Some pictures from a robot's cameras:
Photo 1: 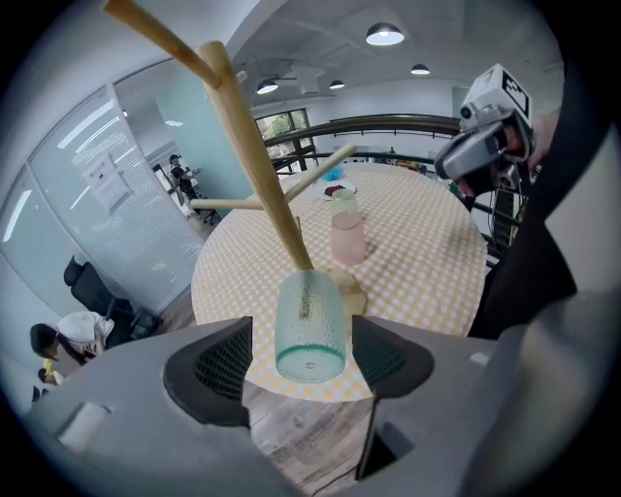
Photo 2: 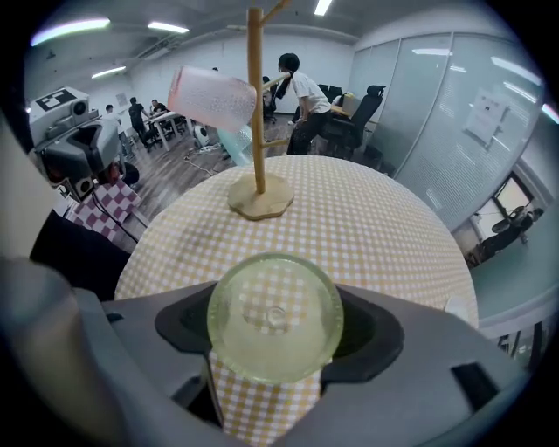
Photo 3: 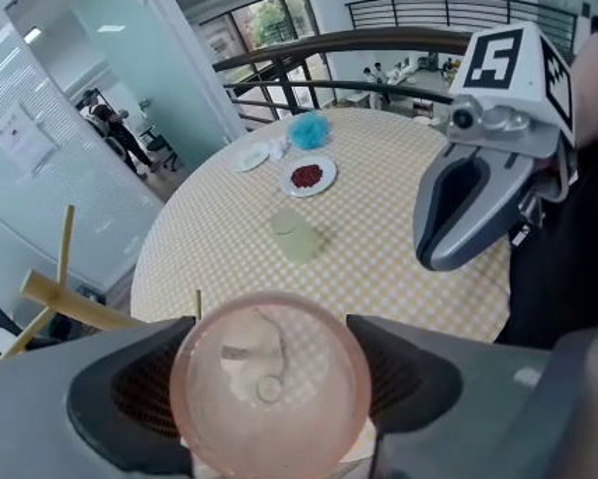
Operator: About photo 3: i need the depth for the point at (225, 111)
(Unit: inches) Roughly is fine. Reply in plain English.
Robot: The point at (225, 111) appears at a camera distance of 63 inches.
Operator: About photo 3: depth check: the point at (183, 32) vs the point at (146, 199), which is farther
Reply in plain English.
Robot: Of the pair the point at (183, 32) and the point at (146, 199), the one farther out is the point at (146, 199).
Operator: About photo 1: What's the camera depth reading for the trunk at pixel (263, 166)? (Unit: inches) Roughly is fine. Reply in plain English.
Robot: Relative to the camera, the trunk at pixel (263, 166) sits at a depth of 4 inches.
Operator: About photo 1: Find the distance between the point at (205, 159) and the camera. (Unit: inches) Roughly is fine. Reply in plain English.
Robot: The distance from the camera to the point at (205, 159) is 63 inches.
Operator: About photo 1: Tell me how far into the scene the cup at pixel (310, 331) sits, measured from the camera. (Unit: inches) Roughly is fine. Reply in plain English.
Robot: The camera is separated from the cup at pixel (310, 331) by 5 inches.
